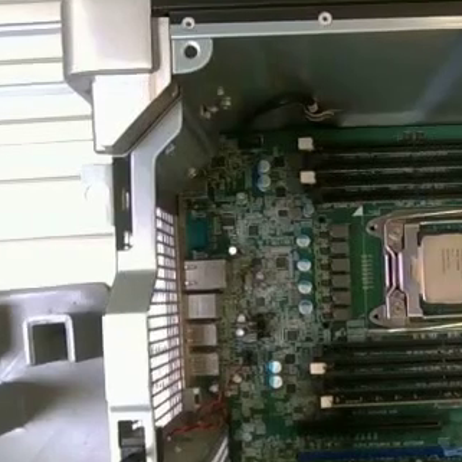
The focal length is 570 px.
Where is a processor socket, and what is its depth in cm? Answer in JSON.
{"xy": [448, 258], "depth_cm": 35.0}
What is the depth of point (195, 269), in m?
0.33
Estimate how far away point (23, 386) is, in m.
0.37
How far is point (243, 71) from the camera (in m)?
0.26
